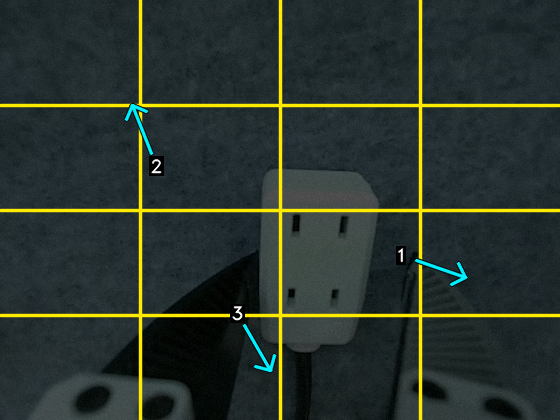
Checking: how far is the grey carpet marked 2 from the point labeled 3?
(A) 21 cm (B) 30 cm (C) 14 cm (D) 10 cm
D
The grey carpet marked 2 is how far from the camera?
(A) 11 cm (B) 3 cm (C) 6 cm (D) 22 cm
A
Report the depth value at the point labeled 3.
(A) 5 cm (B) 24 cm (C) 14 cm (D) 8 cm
C
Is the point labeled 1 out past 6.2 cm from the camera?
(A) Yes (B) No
A
